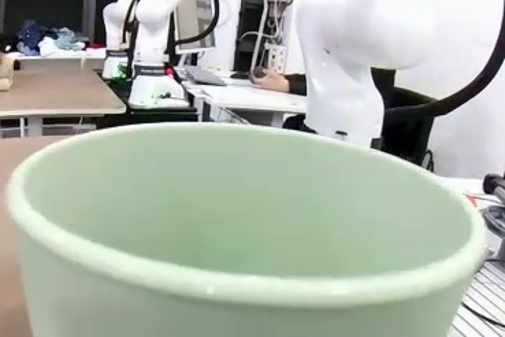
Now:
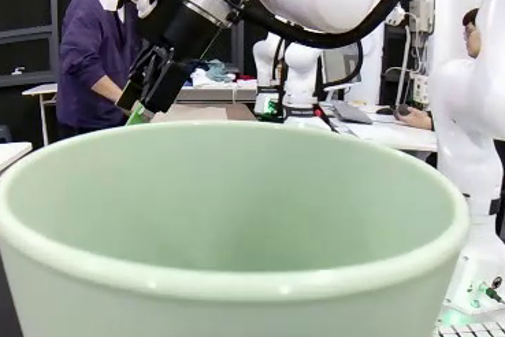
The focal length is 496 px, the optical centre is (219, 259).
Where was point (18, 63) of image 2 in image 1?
out of view
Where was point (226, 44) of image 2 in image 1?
[75, 12]
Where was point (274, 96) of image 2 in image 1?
[123, 60]
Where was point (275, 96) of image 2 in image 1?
[125, 60]
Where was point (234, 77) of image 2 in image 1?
[84, 45]
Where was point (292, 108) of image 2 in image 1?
[141, 67]
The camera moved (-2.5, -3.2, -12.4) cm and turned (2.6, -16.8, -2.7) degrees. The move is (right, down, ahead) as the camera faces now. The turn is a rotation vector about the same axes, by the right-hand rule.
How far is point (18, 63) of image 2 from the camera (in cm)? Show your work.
Same point in image 1: out of view, so can't triangulate
Estimated depth ~ 424.0 cm
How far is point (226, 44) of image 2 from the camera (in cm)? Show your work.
Same point in image 1: (75, 12)
Lens distortion: too large to triangulate
Estimated depth ~ 445.6 cm
